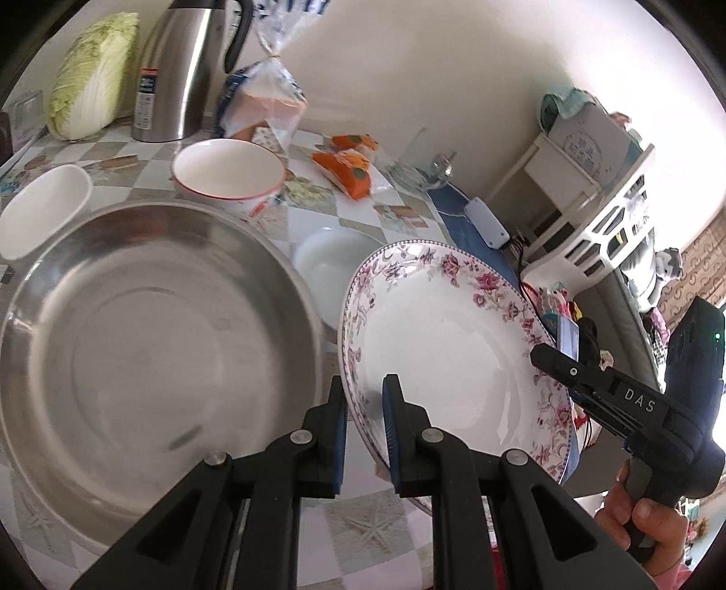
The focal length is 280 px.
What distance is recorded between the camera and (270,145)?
0.344 meters

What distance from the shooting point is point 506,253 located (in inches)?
22.48

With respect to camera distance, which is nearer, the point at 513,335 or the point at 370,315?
the point at 370,315

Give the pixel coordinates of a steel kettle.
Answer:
[182,68]

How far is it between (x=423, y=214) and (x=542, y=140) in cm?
42.5

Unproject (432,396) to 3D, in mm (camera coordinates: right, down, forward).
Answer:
(41, 49, 154)

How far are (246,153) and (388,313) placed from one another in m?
0.235

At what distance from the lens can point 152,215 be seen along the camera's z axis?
0.155m

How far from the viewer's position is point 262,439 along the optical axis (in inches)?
5.75

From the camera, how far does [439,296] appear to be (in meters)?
0.192

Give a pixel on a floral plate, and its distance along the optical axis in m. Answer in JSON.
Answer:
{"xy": [445, 336], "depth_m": 0.181}

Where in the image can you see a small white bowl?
[41,209]

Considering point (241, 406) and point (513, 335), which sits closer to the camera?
point (241, 406)

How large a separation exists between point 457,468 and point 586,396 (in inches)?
5.53

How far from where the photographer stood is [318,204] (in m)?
0.338

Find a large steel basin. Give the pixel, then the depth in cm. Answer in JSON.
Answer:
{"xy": [136, 345], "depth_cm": 13.6}

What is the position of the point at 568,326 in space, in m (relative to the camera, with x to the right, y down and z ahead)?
(0.369, 0.026, 0.396)

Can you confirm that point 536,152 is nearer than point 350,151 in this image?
No

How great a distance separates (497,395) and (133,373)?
243mm

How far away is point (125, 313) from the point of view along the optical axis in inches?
5.47

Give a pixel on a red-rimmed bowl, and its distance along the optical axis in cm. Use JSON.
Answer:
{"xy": [227, 173], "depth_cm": 25.2}

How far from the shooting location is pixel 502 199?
26.33 inches
